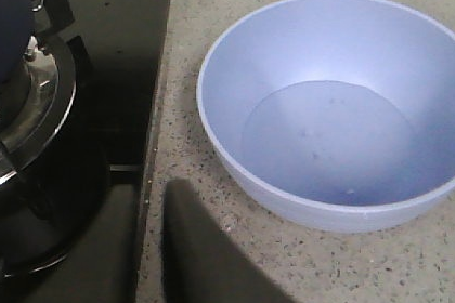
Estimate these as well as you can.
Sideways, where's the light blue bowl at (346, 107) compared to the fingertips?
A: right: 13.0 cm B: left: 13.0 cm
A
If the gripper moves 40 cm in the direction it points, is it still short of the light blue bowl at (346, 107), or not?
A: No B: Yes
A
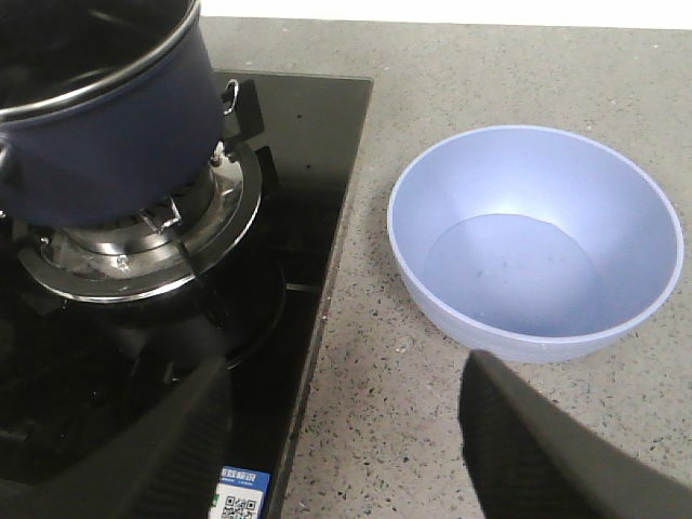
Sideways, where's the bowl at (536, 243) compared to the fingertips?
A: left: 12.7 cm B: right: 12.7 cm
B
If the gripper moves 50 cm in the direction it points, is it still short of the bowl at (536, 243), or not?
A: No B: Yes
A
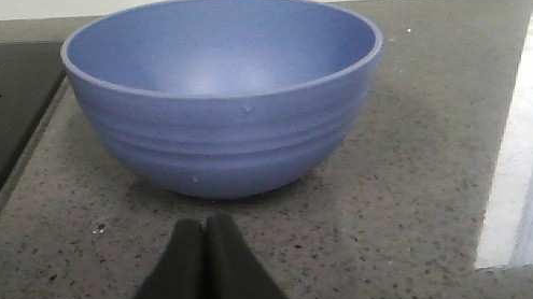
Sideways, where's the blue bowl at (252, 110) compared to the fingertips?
Right: 1.7 cm
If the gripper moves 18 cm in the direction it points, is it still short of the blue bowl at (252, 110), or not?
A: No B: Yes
A
